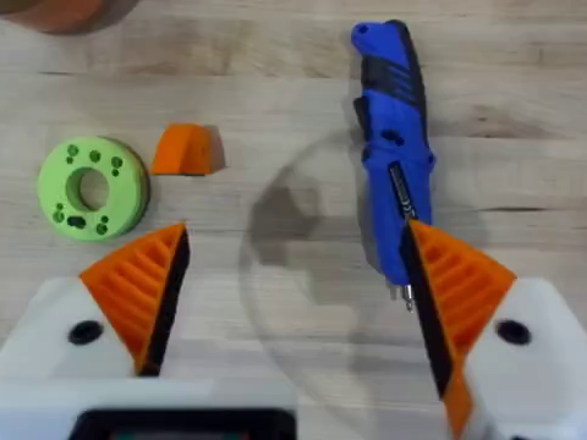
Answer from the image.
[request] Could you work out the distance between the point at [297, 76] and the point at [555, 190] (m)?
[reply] Close to 0.234 m.
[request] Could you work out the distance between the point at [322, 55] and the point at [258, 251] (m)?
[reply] Close to 0.174 m.
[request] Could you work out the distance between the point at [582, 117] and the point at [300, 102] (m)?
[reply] Close to 0.230 m.
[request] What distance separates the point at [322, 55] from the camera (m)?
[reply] Roughly 0.371 m from the viewpoint.
